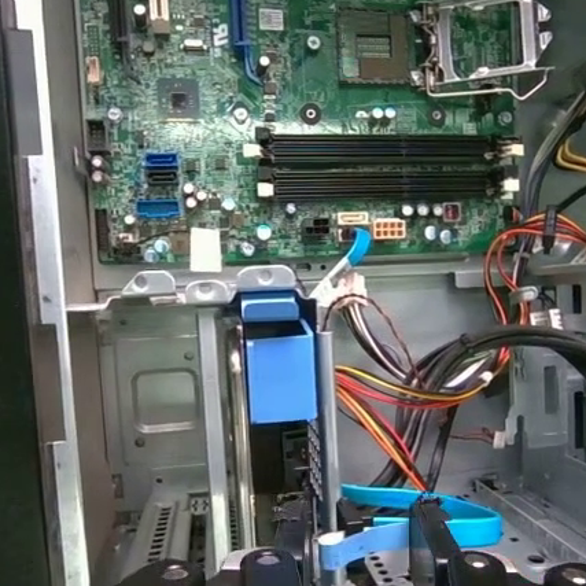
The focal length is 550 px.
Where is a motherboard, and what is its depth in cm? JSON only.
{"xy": [261, 120], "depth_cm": 30.1}
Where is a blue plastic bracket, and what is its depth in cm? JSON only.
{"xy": [475, 524], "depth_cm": 16.2}
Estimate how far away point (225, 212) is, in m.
0.299
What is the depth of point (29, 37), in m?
0.140
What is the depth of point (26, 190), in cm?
14.1
